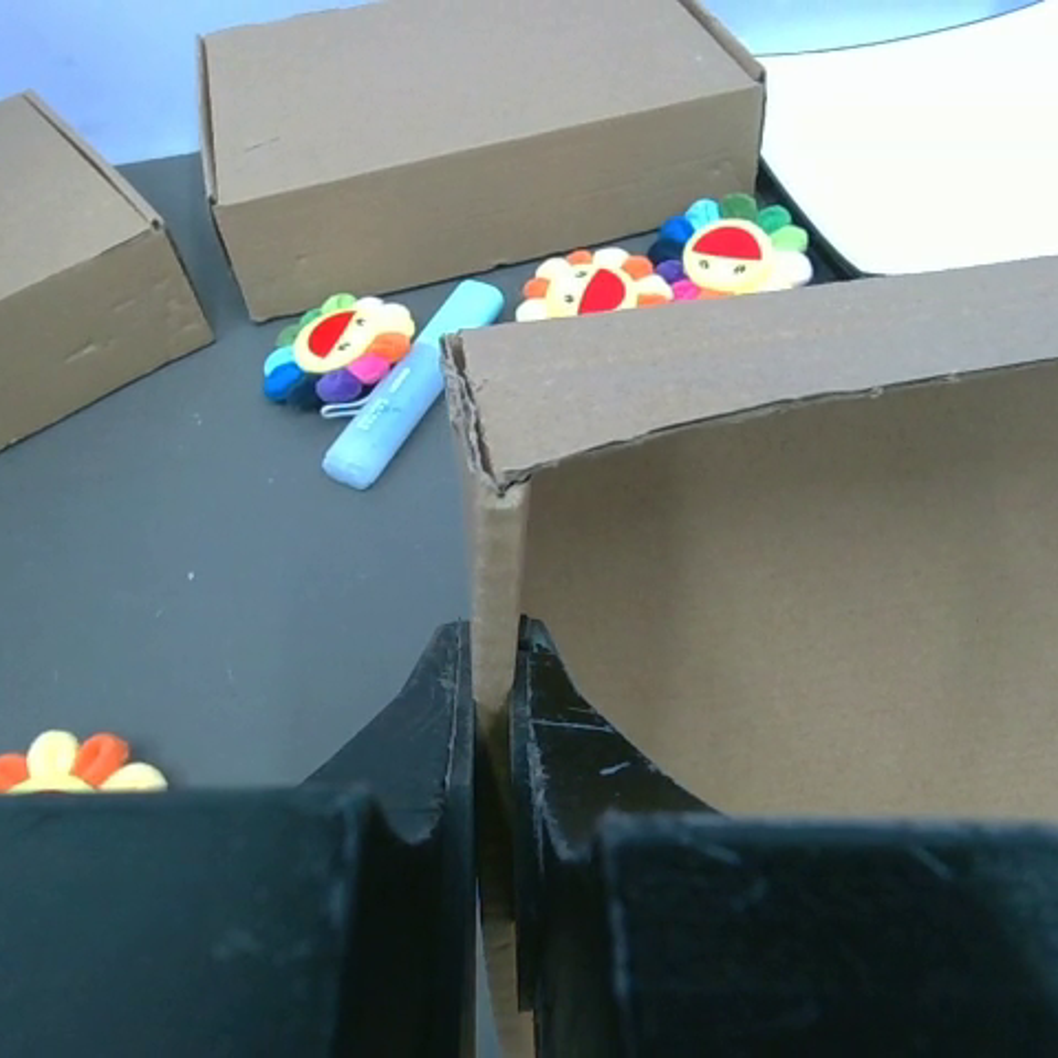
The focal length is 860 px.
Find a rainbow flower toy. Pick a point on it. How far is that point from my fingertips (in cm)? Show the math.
Where the fingertips would meet: at (497, 641), depth ≈ 14.9 cm
Rainbow flower toy: at (340, 351), depth ≈ 37.0 cm
Ahead = object depth - fingertip depth = 37.0 - 14.9 = 22.1 cm
Right of the fingertips ≈ -6.6 cm
Down from the fingertips ≈ -9.6 cm
Total distance = √(ahead² + right² + down²) = √(22.1² + (-6.6)² + (-9.6)²) = 25.0 cm
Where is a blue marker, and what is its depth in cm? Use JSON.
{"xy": [355, 461], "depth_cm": 34.0}
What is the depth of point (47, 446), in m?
0.379
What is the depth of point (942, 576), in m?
0.175
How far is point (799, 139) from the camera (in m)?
0.439
